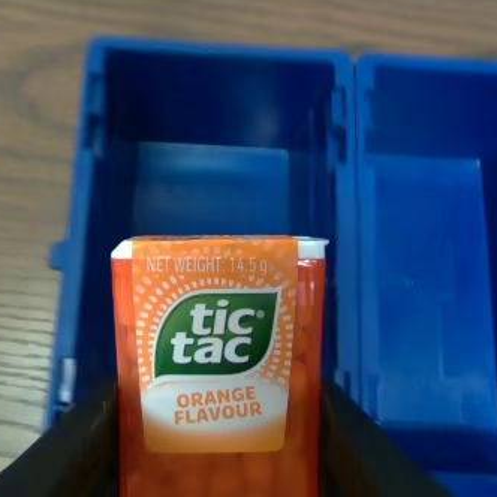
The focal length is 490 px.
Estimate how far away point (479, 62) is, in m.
0.18
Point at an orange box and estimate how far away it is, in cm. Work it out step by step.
Location: (217, 295)
Edge pixels: (119, 366), (319, 366)
Size in the image = 319 − 119 = 200 px
Physical size ≈ 3.5 cm
Distance = focal length × physical size / size in the image = 490 × 3.5 / 200 = 8.6 cm
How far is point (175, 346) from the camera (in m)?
0.08
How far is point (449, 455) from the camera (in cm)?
21.1
